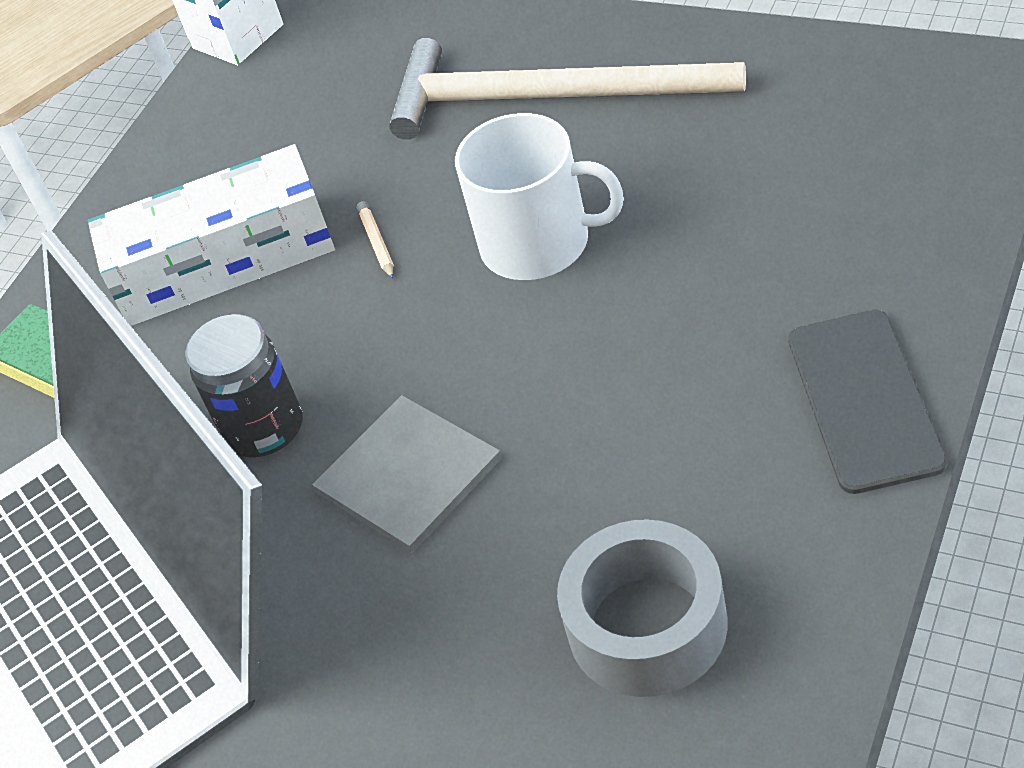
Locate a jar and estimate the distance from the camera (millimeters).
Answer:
[244, 385], 1223 millimeters

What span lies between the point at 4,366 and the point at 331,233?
29.4cm

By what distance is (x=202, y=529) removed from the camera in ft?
3.628

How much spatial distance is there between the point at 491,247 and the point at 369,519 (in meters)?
0.260

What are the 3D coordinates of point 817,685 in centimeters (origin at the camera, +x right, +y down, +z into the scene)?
(19.7, 19.4, 107.5)

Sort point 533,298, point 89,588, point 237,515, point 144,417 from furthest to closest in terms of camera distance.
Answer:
1. point 533,298
2. point 89,588
3. point 144,417
4. point 237,515

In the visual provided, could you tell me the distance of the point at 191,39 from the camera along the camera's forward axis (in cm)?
163.8

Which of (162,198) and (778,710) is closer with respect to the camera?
(778,710)

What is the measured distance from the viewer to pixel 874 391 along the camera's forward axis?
1.210 m

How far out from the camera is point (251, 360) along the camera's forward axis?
121.5 centimetres

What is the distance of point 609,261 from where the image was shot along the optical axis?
1.355 m

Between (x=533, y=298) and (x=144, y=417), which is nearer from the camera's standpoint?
(x=144, y=417)

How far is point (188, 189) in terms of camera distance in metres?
1.407

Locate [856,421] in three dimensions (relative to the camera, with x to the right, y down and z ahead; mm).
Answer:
(247, 27, 1195)

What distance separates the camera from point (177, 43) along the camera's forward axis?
3.036 metres

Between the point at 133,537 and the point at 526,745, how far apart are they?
1.146ft

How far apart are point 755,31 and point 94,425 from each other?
0.691 metres

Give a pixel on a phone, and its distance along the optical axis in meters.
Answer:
(866, 402), 1.204 meters

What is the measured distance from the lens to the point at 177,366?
1.368m
